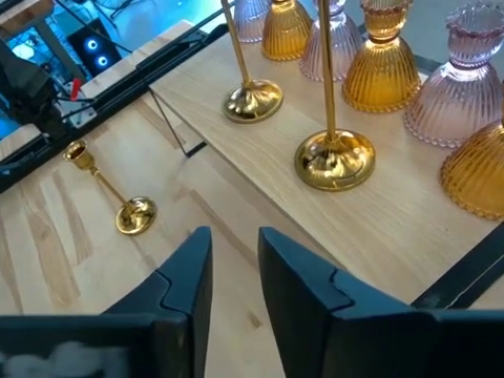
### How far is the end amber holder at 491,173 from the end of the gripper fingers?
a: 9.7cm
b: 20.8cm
b

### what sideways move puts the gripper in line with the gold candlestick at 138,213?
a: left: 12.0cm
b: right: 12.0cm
a

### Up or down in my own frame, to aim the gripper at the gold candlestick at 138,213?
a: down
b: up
a

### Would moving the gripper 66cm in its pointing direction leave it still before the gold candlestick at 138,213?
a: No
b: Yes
a

